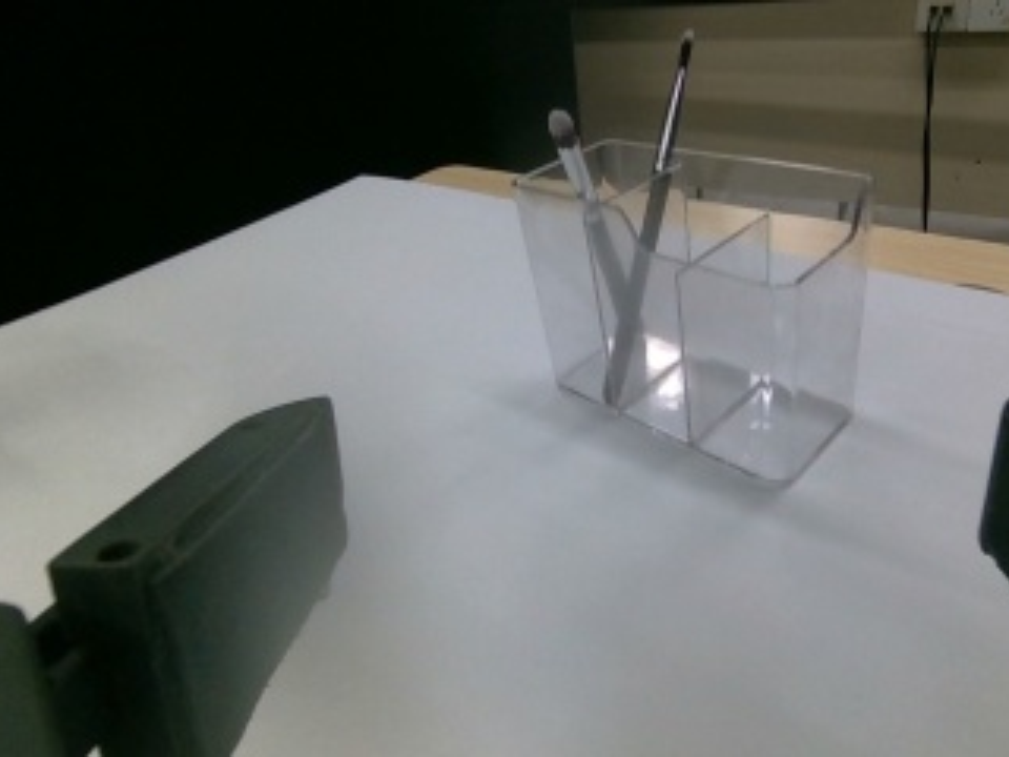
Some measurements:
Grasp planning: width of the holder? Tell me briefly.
132 mm wide.
